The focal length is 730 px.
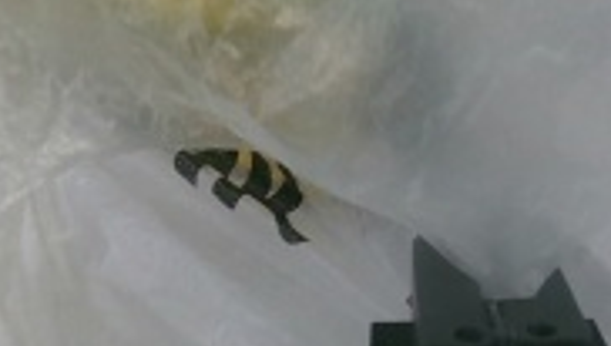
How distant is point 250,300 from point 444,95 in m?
0.062

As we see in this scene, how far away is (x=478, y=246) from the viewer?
0.125 meters

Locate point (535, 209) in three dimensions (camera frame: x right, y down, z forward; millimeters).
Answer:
(41, 7, 127)

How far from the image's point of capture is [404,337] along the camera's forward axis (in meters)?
0.087

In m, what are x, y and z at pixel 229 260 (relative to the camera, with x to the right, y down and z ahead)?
(-0.016, 0.020, 0.166)

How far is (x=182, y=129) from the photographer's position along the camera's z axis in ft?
0.566

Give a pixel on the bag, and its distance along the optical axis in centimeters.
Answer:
(538, 38), 13.4 centimeters

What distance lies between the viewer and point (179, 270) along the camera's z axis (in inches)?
6.73

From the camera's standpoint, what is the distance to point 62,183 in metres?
0.182

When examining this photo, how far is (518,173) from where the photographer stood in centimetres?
13.0

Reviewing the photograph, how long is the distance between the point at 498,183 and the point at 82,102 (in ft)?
0.333

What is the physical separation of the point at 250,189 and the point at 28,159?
0.057 metres

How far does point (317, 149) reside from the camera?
5.80 inches

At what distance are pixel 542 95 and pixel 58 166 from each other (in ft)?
0.373

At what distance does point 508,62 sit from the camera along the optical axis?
13.5 centimetres
